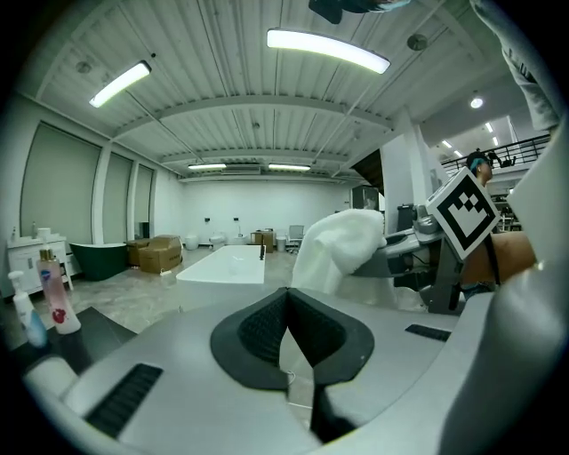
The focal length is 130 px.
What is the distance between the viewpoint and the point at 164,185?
3584 millimetres

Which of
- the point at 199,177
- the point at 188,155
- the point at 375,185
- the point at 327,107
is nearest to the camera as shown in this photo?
the point at 327,107

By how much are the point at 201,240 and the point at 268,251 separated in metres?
2.81

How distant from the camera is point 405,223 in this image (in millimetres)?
2092

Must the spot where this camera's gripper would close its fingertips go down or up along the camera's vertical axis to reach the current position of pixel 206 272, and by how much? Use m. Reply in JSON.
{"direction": "down", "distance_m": 0.468}

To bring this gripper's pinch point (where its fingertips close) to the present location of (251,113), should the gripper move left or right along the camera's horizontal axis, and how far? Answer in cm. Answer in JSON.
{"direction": "left", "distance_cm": 62.8}

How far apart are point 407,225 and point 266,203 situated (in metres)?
4.30

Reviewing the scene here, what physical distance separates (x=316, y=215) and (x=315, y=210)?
22.1 centimetres

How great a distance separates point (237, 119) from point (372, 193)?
12.513 ft

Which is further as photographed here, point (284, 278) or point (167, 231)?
point (167, 231)

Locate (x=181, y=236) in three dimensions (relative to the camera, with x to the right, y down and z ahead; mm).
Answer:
(-4125, 495, 4600)

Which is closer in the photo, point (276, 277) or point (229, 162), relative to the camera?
point (276, 277)

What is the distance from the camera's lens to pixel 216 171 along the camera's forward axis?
4.49 metres

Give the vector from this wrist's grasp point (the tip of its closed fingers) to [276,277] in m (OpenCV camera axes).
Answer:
(-0.181, 0.936, 2.288)

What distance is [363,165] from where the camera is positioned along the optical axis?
3701 millimetres

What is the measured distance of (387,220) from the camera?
8.119ft

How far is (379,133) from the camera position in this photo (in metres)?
2.26

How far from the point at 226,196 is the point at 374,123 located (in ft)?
16.22

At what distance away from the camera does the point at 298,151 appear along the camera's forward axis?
3.42 meters

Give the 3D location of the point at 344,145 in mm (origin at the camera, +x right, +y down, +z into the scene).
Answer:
(1527, -2052, 3038)

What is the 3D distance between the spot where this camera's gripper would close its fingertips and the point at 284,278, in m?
2.43

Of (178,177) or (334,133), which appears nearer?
(334,133)

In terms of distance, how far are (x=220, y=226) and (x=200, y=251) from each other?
4.014ft

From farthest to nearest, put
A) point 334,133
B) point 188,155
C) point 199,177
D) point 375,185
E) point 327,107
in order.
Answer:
1. point 199,177
2. point 375,185
3. point 188,155
4. point 334,133
5. point 327,107

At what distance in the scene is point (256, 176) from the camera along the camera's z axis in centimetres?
455.1

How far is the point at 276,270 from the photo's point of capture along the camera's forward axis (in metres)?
2.75

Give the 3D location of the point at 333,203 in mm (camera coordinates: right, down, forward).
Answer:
(1955, -831, 5243)
